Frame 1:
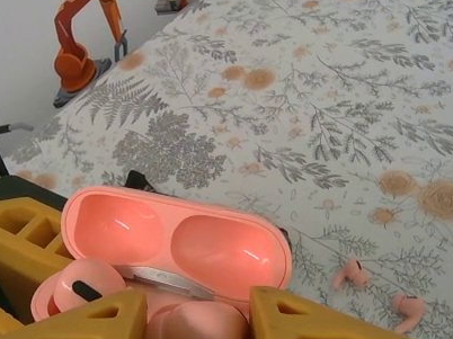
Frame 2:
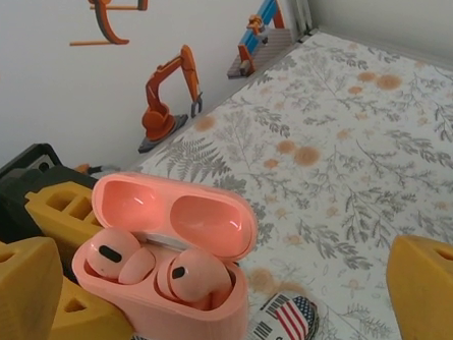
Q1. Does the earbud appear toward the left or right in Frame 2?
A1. left

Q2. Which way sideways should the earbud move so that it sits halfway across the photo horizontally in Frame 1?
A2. left

